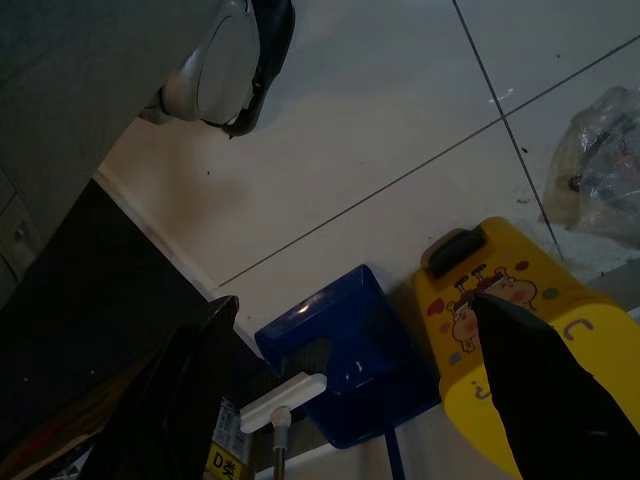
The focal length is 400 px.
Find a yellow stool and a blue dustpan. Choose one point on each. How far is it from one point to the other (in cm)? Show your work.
Yellow stool: pixel (592, 352), depth ~ 43.4 cm
Blue dustpan: pixel (345, 350), depth ~ 79.2 cm
Gap in the image plane ~ 26.4 cm
Depth gap = 79.2 - 43.4 = 35.8 cm
Straight-line distance = sqrt(gap in the image plane**2 + depth gap**2) = sqrt(26.4**2 + 35.8**2) = 44.5 cm
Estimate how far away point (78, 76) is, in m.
0.110
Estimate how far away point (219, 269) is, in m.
0.741
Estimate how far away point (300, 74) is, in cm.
59.3
